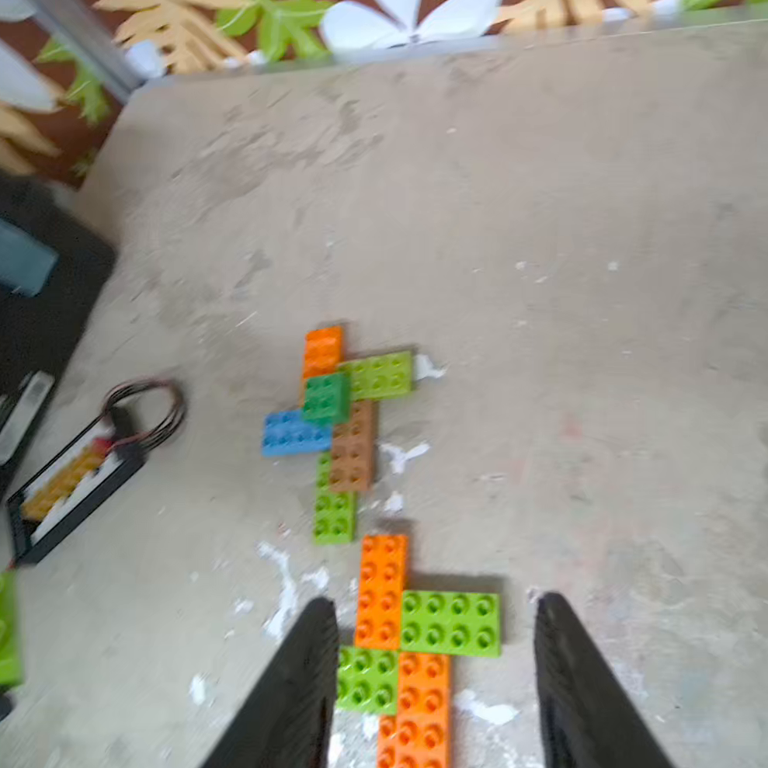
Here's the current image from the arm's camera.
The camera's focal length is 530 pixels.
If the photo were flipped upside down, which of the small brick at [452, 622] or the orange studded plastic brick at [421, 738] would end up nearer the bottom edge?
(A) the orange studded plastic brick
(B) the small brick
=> (B) the small brick
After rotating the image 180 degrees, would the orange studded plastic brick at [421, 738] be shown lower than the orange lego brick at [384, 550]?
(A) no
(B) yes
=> (A) no
